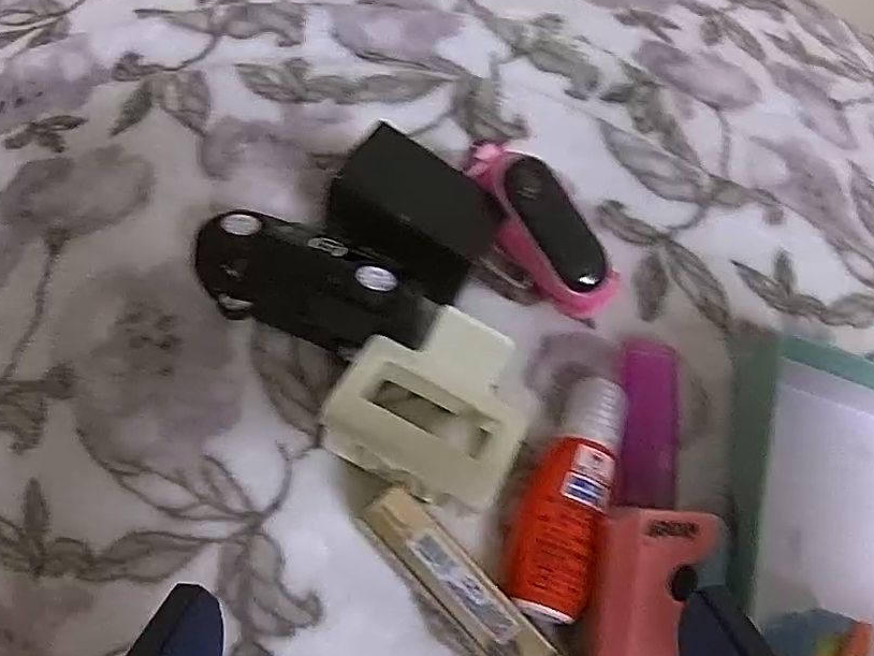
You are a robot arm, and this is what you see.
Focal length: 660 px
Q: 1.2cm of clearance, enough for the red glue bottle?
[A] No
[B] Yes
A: A
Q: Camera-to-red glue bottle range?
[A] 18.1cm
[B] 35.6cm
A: A
